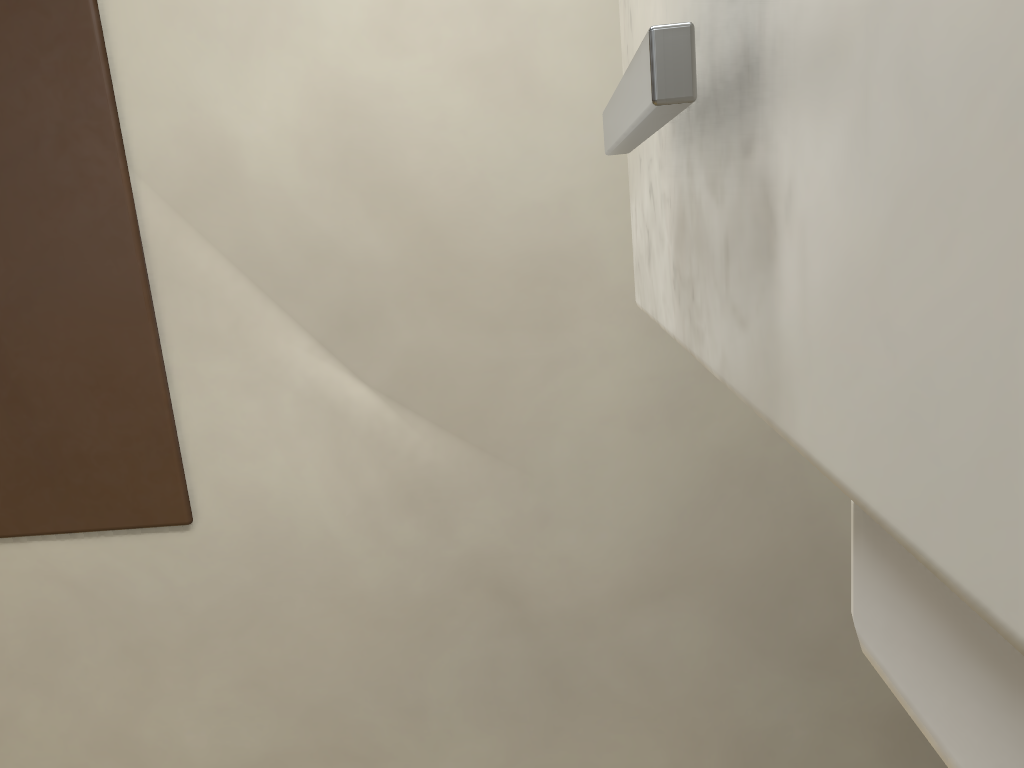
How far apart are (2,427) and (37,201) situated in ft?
1.29

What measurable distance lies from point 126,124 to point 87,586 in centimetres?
80.9

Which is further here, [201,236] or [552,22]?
[201,236]

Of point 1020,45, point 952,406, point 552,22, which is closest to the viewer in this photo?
point 1020,45

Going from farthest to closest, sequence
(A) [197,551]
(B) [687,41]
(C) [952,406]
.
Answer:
(A) [197,551] > (B) [687,41] > (C) [952,406]

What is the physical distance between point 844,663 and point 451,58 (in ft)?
3.99

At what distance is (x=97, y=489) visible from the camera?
4.377 ft

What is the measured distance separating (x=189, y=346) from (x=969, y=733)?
50.47 inches

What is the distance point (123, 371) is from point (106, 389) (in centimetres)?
4.5

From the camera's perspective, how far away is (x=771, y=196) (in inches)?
10.05

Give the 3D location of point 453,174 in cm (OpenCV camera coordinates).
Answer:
(-9.2, -33.0, 121.0)

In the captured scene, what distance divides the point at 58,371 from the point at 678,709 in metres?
1.23

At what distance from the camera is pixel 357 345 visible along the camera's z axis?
4.176ft

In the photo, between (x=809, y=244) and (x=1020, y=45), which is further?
(x=809, y=244)

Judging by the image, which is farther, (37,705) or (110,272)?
(37,705)

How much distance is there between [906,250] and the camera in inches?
6.41

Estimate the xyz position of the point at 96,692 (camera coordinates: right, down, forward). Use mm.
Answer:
(-774, 574, 1430)

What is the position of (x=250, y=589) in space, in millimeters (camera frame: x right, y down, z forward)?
(-468, 368, 1373)

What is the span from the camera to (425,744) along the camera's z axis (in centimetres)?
142.5

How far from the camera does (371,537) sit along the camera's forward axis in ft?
4.41

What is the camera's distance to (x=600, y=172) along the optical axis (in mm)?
1200

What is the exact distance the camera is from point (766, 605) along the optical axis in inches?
52.77

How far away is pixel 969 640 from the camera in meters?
0.19
